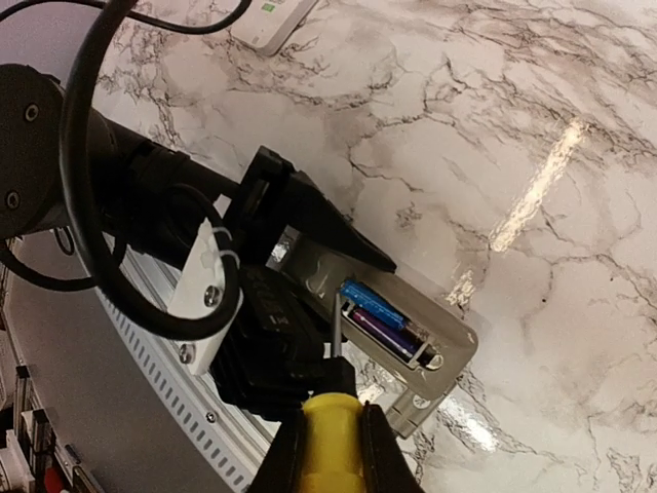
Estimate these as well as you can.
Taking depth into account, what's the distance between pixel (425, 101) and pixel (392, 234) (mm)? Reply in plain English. From pixel (425, 101) to pixel (392, 234) it is 91 mm.
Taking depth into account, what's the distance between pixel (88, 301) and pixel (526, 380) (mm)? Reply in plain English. From pixel (88, 301) to pixel (526, 380) it is 466 mm.
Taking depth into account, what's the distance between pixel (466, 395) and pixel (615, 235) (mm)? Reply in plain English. From pixel (466, 395) to pixel (615, 235) it is 133 mm.
